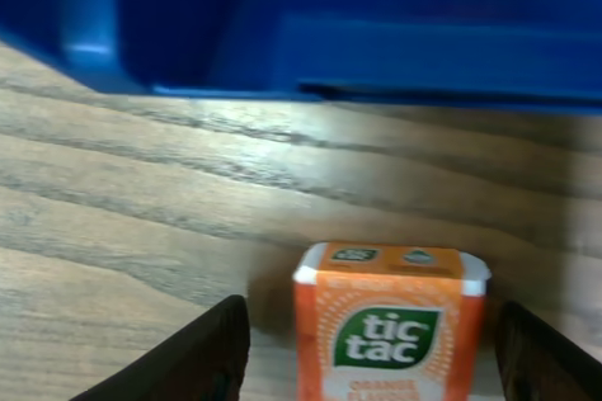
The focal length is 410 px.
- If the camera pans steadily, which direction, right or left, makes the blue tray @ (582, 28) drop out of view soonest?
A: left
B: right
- A
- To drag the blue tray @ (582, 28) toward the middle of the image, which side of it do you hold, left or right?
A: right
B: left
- B
